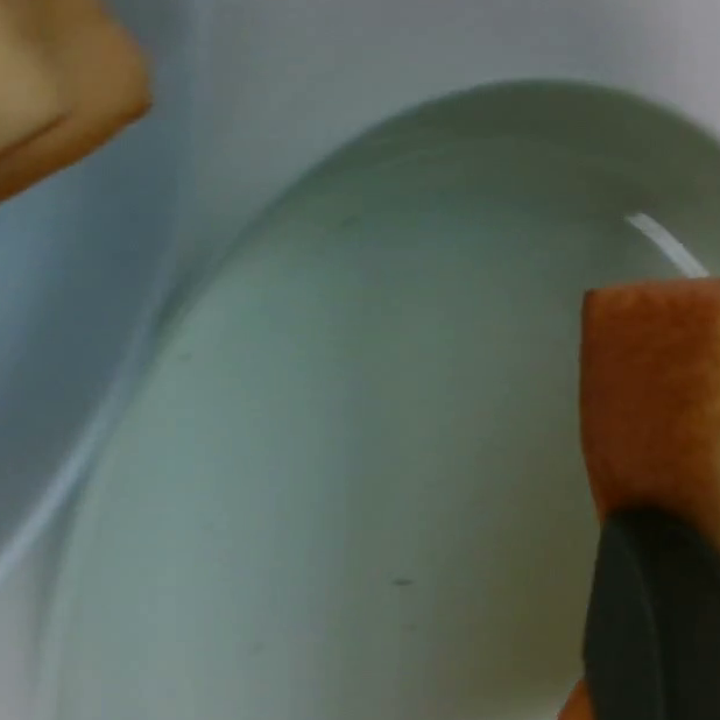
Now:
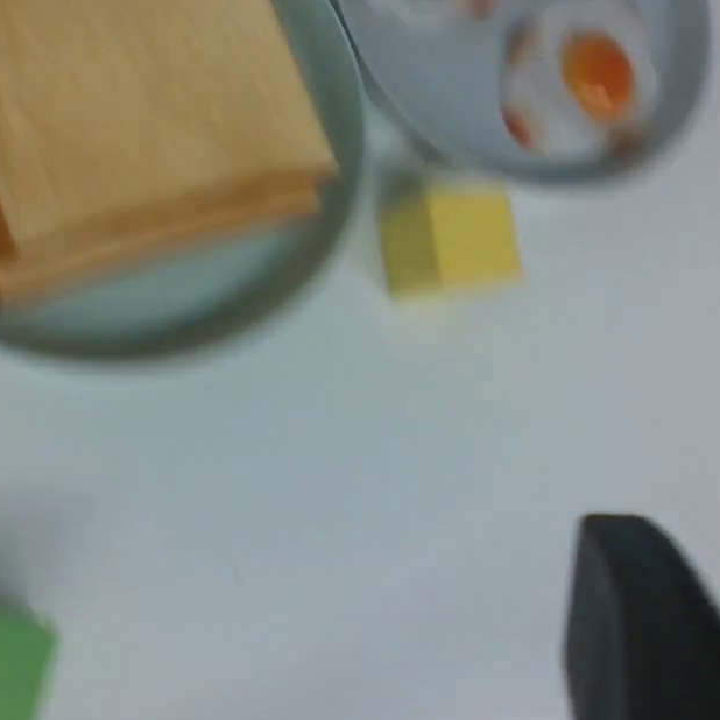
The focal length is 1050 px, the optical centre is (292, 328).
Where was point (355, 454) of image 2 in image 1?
out of view
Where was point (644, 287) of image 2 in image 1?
out of view
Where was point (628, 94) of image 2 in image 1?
out of view
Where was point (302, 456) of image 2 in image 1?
out of view
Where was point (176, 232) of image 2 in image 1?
out of view
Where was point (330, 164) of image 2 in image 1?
out of view
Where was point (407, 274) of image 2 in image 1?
out of view
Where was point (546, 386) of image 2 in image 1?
out of view
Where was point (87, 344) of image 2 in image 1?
out of view
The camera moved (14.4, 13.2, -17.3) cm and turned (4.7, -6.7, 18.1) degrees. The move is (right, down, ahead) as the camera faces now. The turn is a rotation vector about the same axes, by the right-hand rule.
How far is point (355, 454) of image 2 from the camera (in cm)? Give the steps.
Match in image 1: out of view, so can't triangulate
Depth by eye ≈ 37.4 cm
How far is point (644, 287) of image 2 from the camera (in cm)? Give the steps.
Match in image 1: out of view, so can't triangulate
Depth by eye ≈ 44.8 cm
